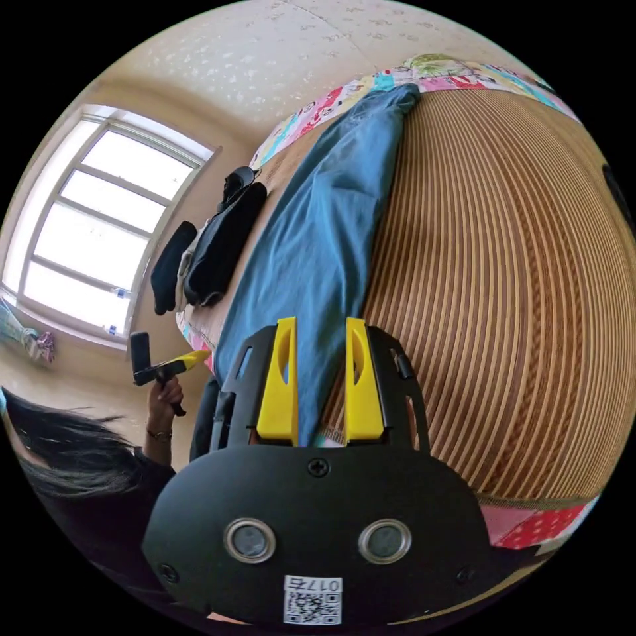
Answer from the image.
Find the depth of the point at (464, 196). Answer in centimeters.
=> 13.6 cm.
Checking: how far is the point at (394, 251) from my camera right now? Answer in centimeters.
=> 18.0 cm.
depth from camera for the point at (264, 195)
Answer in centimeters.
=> 44.6 cm.
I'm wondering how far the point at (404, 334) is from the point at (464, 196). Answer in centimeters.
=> 17.1 cm.
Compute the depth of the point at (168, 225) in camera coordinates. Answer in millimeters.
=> 1019 mm.
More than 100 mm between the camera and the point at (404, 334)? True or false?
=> True.
